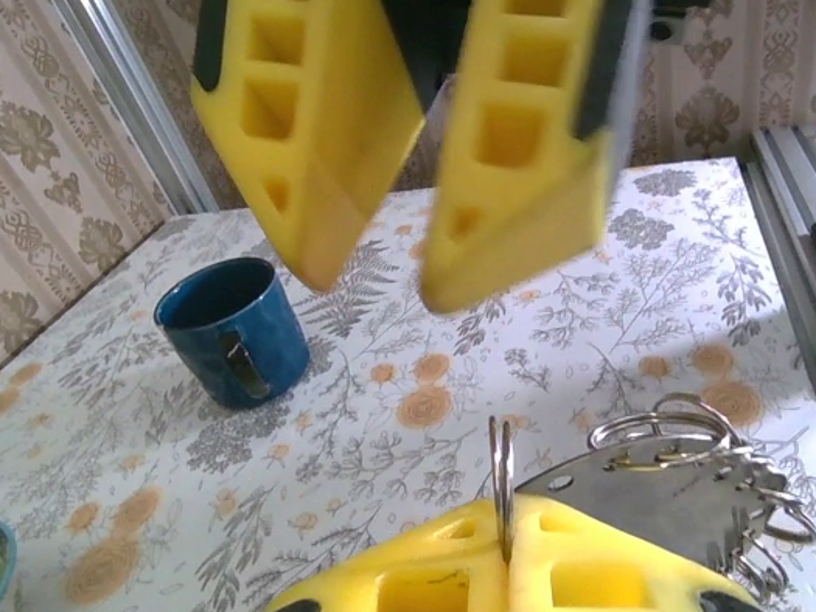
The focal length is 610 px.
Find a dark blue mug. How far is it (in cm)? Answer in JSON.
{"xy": [229, 330], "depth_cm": 40.7}
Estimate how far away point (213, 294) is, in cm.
47.3
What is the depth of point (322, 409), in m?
0.445
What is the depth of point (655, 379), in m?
0.405
